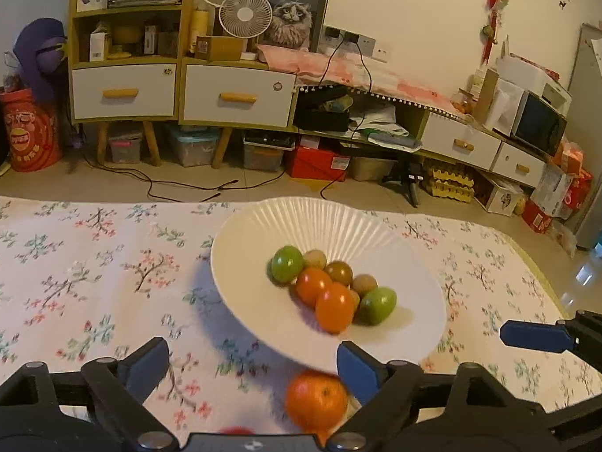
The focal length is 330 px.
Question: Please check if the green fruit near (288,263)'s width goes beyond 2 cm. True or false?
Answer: True

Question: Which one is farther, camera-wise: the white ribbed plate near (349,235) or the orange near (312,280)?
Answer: The white ribbed plate

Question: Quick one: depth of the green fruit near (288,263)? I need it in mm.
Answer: About 278 mm

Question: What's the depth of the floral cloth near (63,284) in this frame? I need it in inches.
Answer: About 10.4 in

